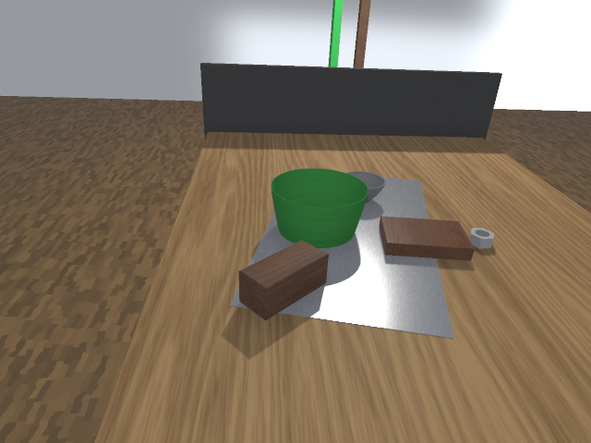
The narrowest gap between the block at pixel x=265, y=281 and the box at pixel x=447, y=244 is 13.7 cm.
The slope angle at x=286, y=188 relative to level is 80 degrees.
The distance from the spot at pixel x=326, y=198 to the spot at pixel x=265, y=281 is 33.7 cm.
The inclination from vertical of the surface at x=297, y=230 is 11 degrees.
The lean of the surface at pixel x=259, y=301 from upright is 0 degrees.
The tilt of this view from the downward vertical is 62 degrees.
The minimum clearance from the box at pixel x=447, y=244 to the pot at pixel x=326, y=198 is 4.1 cm.
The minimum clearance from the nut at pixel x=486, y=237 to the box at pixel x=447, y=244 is 1.2 cm.
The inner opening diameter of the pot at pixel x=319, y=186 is 17.0 cm.
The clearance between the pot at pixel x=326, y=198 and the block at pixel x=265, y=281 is 5.6 cm.
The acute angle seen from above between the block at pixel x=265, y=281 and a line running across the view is 46 degrees.
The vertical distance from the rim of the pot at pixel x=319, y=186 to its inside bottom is 8.0 cm.
